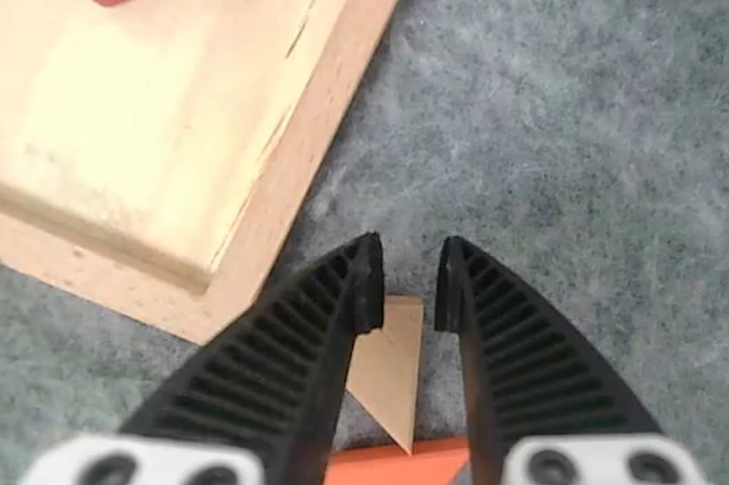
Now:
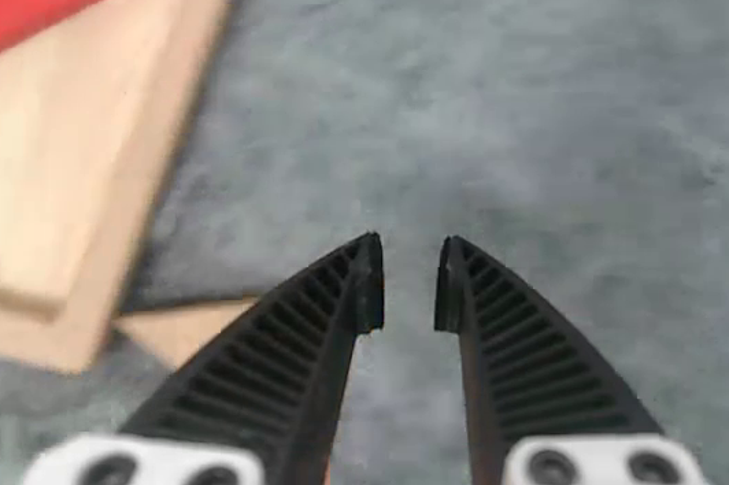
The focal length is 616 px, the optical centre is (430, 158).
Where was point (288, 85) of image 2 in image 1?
[466, 66]
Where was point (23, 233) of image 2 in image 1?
[172, 191]
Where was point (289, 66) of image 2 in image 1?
[470, 45]
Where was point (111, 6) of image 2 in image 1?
out of view
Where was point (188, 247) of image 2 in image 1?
[340, 228]
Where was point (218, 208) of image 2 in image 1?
[376, 191]
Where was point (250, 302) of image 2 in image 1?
[398, 296]
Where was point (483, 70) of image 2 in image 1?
[677, 76]
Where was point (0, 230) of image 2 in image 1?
[148, 184]
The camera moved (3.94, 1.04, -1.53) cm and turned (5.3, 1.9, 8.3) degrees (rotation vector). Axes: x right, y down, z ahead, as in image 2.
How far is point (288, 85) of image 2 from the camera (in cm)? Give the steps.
In image 1: (466, 66)
Lens distortion: small
With the camera's turn undone = (466, 66) rotated by (-5.3, -1.9, -8.3) degrees = (436, 121)
Disparity in x = 436 - 288 = 148 px
Pixels from centre = 436 - 430 = 6 px
Depth = (focal length * move right - pixels from centre * move ahead) / disparity = (616 * 3.94 - 6 * (-1.53)) / 148 = (2427.04 - (-9.18)) / 148 = 2436.22 / 148 = 16.5 cm
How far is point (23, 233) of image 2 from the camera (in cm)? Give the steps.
In image 1: (172, 191)
Lens distortion: small
With the camera's turn undone = (172, 191) rotated by (-5.3, -1.9, -8.3) degrees = (156, 289)
Disparity in x = 156 - 23 = 133 px
Pixels from centre = 156 - 430 = -274 px
Depth = (focal length * move right - pixels from centre * move ahead) / disparity = (616 * 3.94 - (-274) * (-1.53)) / 133 = (2427.04 - 419.22) / 133 = 2007.82 / 133 = 15.1 cm
